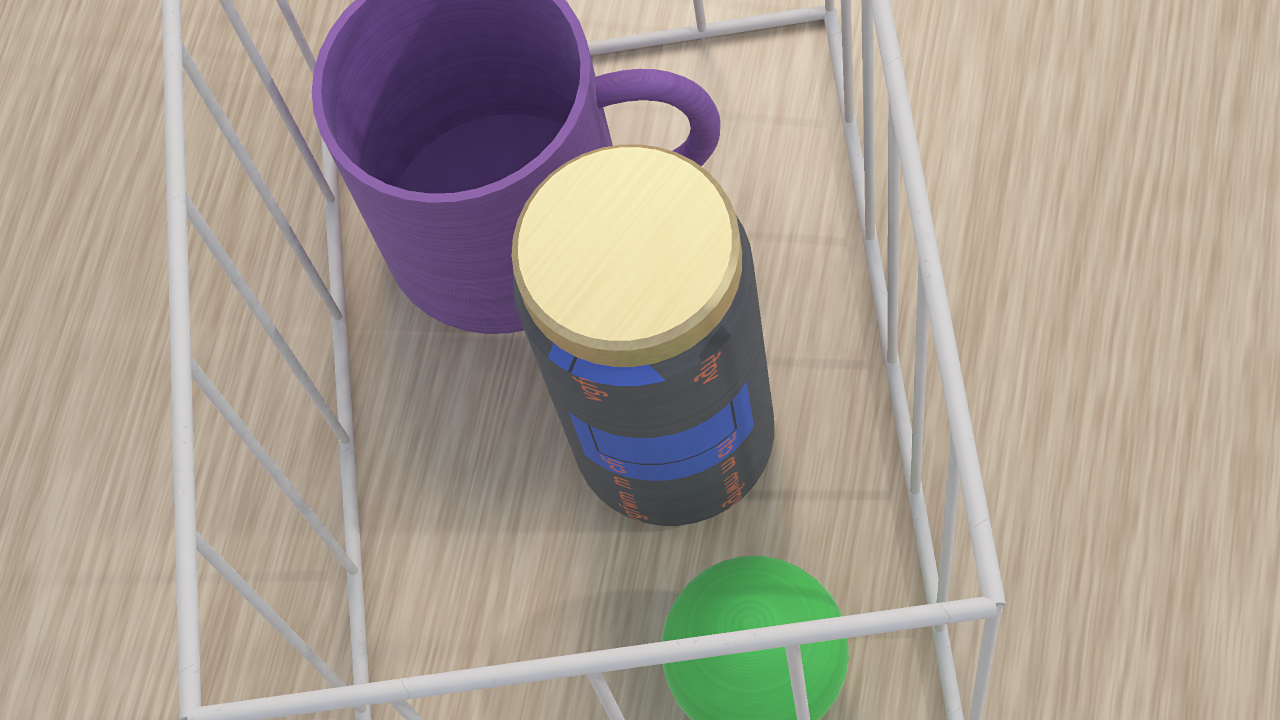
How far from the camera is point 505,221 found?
636 millimetres

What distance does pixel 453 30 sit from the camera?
2.245 feet

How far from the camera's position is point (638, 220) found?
555 millimetres

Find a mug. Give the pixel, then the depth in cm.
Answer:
(470,130), 73.6 cm

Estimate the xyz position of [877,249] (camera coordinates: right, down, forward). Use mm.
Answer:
(80, -37, 699)

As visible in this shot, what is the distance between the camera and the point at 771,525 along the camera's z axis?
67.1cm

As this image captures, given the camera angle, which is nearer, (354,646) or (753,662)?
(753,662)

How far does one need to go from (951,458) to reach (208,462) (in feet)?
0.98

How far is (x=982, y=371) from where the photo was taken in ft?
2.24

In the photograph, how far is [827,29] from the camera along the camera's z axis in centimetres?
73.6

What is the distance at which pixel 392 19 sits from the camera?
0.67 m

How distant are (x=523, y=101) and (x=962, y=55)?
0.16 m

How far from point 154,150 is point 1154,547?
37.7 centimetres

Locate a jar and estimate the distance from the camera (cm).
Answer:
[647,331], 54.2 cm

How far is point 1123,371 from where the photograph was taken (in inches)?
26.71

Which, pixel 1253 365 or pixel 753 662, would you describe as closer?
pixel 753 662

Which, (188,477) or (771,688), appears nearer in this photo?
(188,477)

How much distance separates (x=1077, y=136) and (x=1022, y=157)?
0.067 feet

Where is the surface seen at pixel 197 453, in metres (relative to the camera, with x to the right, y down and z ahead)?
(-0.150, 0.032, 0.703)
